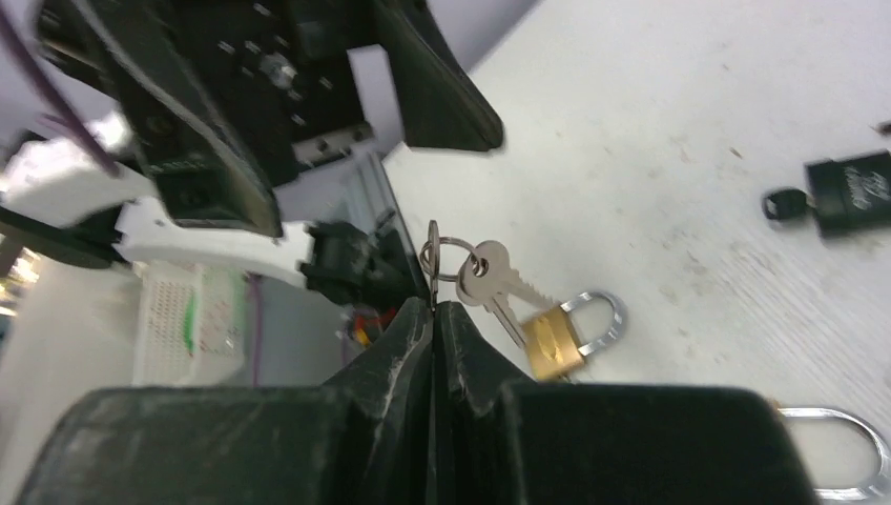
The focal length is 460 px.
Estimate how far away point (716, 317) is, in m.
0.37
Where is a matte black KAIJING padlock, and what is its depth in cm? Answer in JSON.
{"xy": [849, 200], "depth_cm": 31.4}
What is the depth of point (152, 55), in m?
0.15
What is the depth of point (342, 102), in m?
0.23
